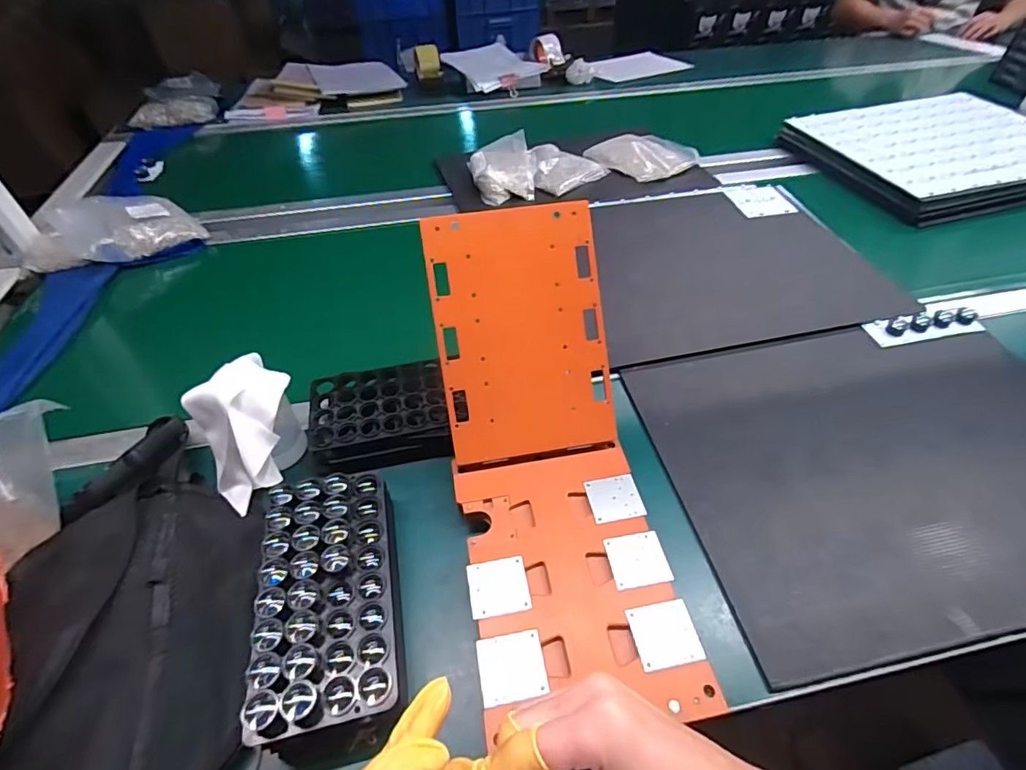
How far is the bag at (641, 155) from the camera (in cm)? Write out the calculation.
Endpoints: (583, 153), (699, 160)
Real span ≈ 22.5 cm
Span in pixels = √((699 − 583)² + (160 − 153)²) = 116 px
Focal length ≈ 500 px
Distance = focal length × real span / span in pixels = 500 × 22.5 / 116 = 97.0 cm
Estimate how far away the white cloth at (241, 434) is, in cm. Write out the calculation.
Endpoints: (242, 355), (242, 516)
Real span ≈ 15.8 cm
Span in pixels = 516 − 355 = 161 px
Distance = focal length × real span / span in pixels = 500 × 15.8 / 161 = 49.1 cm
